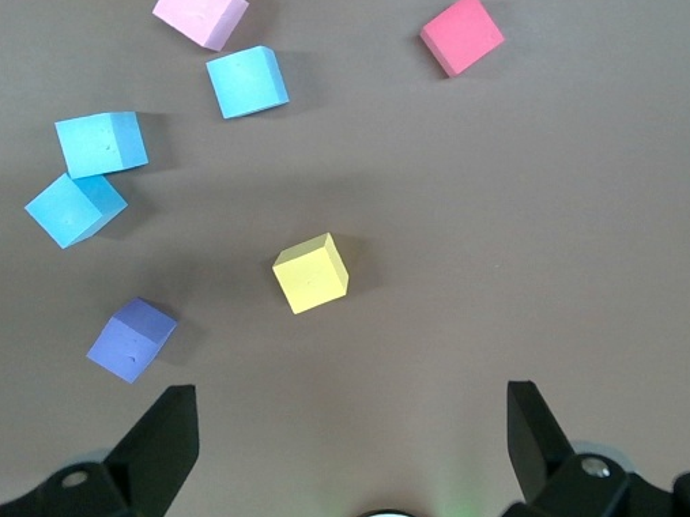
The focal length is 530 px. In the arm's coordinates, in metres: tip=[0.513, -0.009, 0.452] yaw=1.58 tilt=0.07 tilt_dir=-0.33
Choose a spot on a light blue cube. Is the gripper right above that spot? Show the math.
Light blue cube: pixel (245, 76)
Spot straight below the gripper: (382, 182)
Gap right in the picture: about -0.136 m
Gap up in the picture: about 0.118 m
Picture right, in the arm's axes = (cos(yaw), sin(yaw)) = (cos(1.58), sin(1.58)) = (-0.009, 1.000)
Picture up, in the arm's axes = (-sin(yaw), cos(yaw)) = (-1.000, -0.009)
Move = gap right * picture right + gap up * picture up = -0.136 * (-0.009, 1.000) + 0.118 * (-1.000, -0.009) = (-0.117, -0.137) m
Goal = tip + move = (0.513, -0.009) + (-0.117, -0.137) = (0.396, -0.146) m
Length of the move = sqrt((-0.117)^2 + (-0.137)^2) = 0.180 m
Lined up (within 0.02 m)? 0.180 >= 0.02, so no
